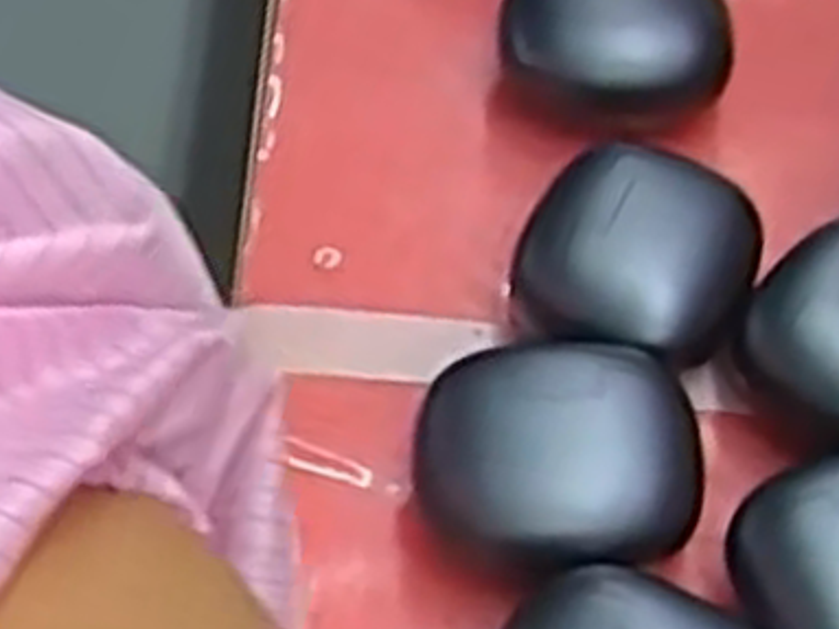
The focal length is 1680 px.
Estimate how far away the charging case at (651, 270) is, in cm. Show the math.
Edge pixels: (524, 225), (753, 281)
True span ≈ 5.2 cm
Apparent span = √((753 - 524)² + (281 - 225)²) = 236 px
Depth = focal length × true span / apparent span = 1680 × 5.2 / 236 = 37.0 cm
